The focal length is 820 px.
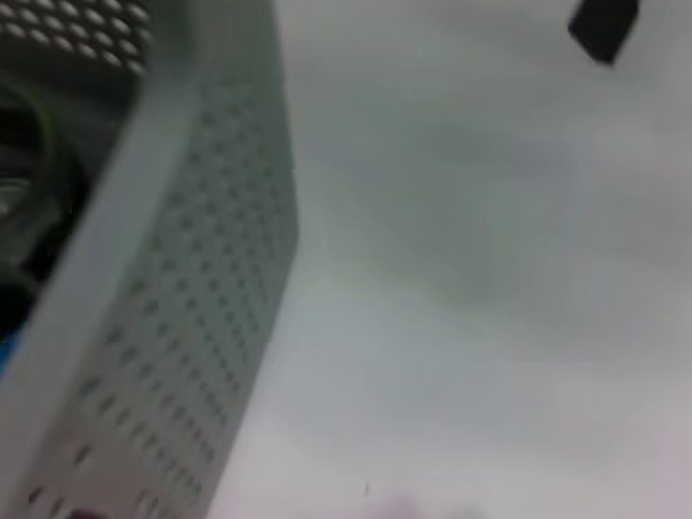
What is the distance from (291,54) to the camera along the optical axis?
1.126 ft

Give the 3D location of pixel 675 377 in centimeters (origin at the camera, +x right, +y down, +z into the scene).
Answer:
(10.9, 3.9, 28.0)

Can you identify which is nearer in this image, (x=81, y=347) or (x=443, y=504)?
(x=81, y=347)

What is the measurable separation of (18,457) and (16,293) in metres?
0.147

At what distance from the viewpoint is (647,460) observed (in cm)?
27.0

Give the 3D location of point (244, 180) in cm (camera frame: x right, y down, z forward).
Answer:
(-2.6, -2.0, 20.6)

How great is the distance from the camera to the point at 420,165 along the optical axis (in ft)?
1.042

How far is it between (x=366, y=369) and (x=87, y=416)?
0.474ft

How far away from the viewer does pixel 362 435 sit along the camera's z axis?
27.5 cm

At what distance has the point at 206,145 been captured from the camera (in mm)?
174

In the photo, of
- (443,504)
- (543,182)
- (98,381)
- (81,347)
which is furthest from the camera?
(543,182)

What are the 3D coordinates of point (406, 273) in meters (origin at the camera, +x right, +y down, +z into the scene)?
(0.022, 0.005, 0.299)

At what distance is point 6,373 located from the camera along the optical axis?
121 mm

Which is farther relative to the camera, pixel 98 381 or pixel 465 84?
pixel 465 84

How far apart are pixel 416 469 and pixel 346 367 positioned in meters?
0.041

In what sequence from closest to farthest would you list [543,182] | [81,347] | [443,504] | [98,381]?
[81,347] → [98,381] → [443,504] → [543,182]

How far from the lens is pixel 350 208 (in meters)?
0.311

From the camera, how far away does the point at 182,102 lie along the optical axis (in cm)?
13.8

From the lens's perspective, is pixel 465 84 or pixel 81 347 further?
pixel 465 84

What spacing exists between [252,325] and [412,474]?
0.073m

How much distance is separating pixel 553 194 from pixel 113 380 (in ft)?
0.660

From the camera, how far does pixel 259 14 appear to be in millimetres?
187

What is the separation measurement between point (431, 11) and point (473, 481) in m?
0.195
